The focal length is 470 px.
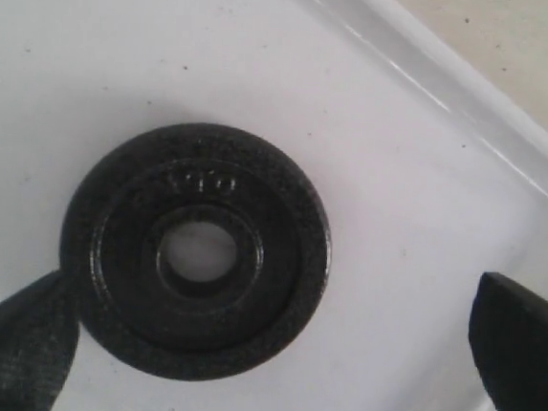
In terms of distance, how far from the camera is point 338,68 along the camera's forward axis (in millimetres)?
171

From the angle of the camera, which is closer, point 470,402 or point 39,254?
point 39,254

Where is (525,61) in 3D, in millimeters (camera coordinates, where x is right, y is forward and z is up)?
(97, 180, 56)

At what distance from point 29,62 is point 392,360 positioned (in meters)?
0.176

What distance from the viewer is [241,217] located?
0.537ft

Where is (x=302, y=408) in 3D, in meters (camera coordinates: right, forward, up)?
(0.012, 0.199, -0.083)

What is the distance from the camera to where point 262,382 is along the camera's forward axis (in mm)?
194

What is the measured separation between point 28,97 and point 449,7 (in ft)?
0.500

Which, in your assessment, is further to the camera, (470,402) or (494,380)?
(470,402)

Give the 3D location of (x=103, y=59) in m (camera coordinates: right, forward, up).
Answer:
(-0.058, 0.160, 0.050)

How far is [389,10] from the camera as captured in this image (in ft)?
0.534

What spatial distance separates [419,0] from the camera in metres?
0.170

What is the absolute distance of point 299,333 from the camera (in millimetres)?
175

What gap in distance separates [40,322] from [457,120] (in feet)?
0.505

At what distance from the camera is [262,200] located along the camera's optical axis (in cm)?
16.3

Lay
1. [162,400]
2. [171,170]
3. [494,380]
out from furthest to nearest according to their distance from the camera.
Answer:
[162,400] > [171,170] > [494,380]

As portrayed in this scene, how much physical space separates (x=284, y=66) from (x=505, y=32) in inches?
3.39

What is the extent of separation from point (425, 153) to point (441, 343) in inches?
3.17

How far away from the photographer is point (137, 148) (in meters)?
0.153

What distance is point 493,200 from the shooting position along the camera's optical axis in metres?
0.190

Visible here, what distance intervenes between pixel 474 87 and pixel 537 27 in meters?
0.036

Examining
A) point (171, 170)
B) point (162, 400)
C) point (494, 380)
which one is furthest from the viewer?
point (162, 400)

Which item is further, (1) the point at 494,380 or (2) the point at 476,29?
(2) the point at 476,29
